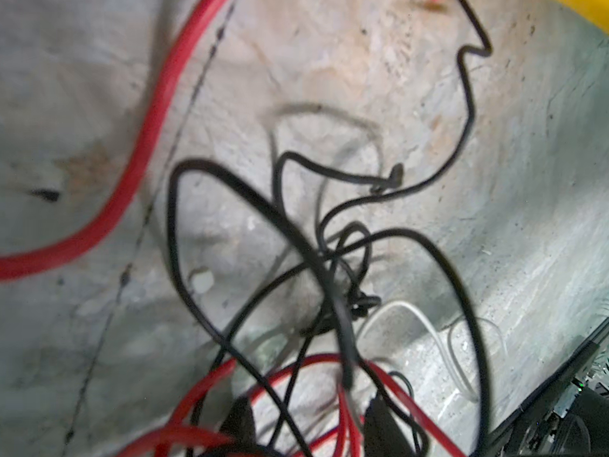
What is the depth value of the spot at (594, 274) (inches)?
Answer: Approx. 12.9 in.
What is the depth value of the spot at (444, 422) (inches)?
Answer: Approx. 8.4 in.
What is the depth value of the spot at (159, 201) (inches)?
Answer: Approx. 2.7 in.
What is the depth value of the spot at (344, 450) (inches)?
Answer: Approx. 5.3 in.
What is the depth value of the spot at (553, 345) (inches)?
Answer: Approx. 12.8 in.
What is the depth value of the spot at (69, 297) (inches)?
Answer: Approx. 2.5 in.
